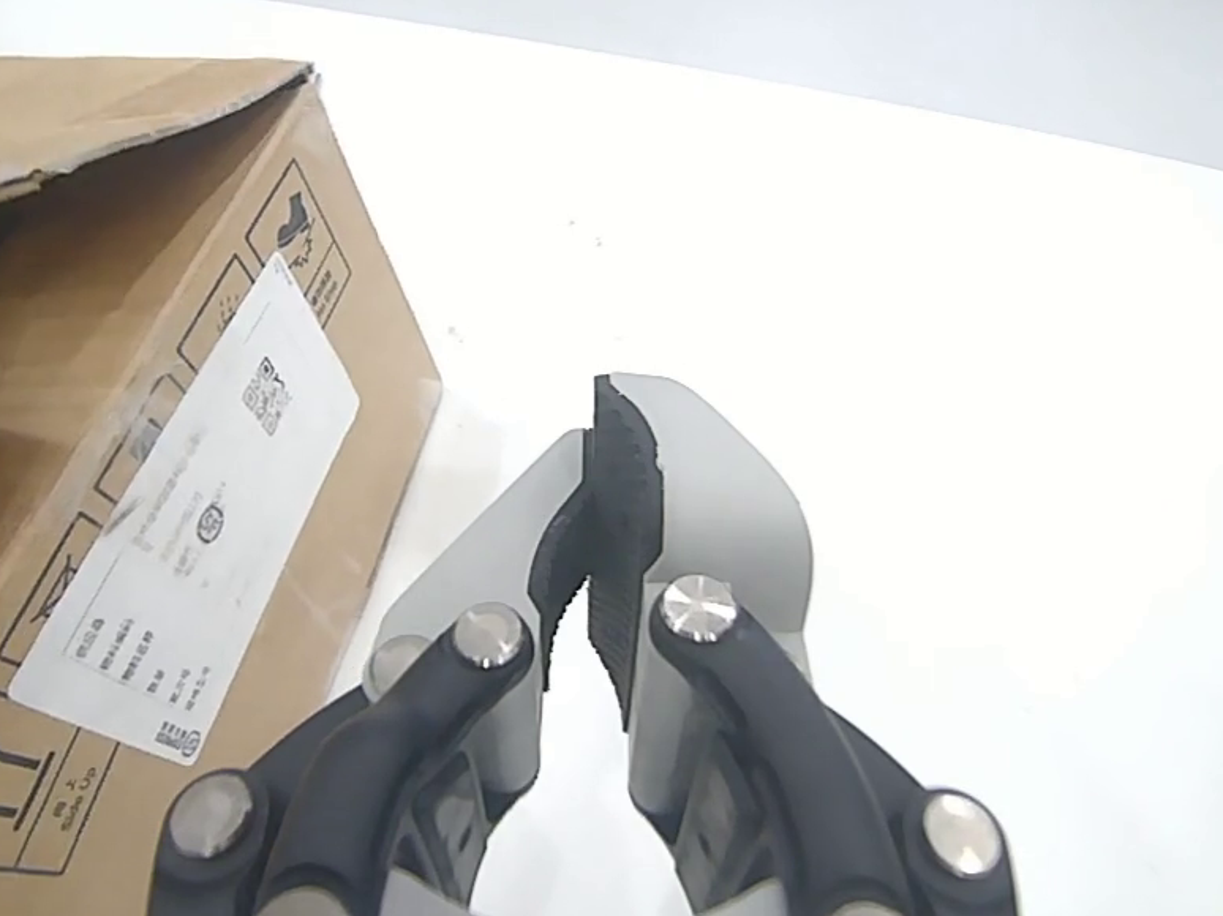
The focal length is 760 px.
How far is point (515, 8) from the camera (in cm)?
159.0
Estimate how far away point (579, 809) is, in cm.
26.1
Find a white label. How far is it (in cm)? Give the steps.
Position in the image: (190, 517)
Opposite edges: (96, 735), (312, 304)
Size in pixels = √((312 - 96)² + (735 - 304)²) = 482 px
Real size ≈ 12.3 cm
Depth = focal length · real size / size in pixels = 760 · 12.3 / 482 = 19.4 cm
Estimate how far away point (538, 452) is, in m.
0.334
